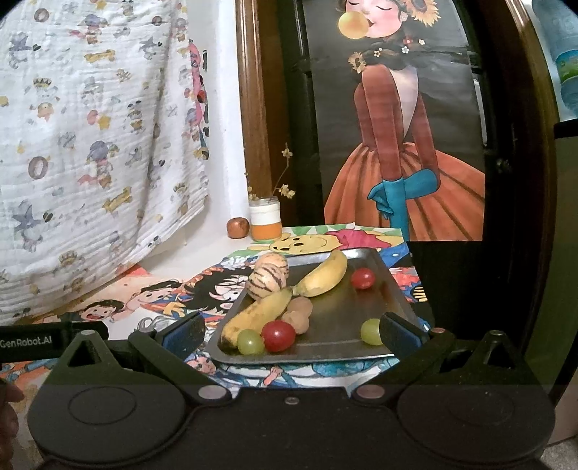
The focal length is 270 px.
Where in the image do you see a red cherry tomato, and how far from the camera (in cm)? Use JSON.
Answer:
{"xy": [277, 335], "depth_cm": 23.5}

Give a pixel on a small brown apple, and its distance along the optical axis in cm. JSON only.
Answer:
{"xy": [238, 228], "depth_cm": 74.0}

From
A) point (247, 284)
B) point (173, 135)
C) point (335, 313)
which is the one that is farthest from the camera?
point (173, 135)

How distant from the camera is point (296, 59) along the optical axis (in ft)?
2.682

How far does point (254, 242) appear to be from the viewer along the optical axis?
70.3 cm

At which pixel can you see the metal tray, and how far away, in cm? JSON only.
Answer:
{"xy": [339, 315], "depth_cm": 29.6}

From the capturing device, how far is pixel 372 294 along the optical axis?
32.8cm

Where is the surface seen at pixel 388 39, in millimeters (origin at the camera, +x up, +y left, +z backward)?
(743, -343, -700)

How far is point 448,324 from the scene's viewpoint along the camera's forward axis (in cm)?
92.3

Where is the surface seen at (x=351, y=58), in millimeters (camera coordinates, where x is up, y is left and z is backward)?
(670, -209, -763)

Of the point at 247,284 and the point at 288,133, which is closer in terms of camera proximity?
the point at 247,284

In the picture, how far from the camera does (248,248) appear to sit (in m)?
0.645

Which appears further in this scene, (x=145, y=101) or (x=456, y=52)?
(x=456, y=52)

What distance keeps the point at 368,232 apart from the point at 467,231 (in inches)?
17.78

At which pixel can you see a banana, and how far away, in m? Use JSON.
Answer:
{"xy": [258, 315], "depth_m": 0.273}

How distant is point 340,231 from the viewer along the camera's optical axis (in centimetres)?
68.8

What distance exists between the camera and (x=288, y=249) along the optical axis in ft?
1.993

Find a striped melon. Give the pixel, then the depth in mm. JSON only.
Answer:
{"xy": [267, 276], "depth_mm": 335}

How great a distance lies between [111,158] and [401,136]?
831mm

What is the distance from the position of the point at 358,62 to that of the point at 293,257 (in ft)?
2.475

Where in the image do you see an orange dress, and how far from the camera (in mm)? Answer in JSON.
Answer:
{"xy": [405, 155], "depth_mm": 813}

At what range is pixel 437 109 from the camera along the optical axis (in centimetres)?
72.9

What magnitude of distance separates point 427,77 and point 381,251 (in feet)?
2.329
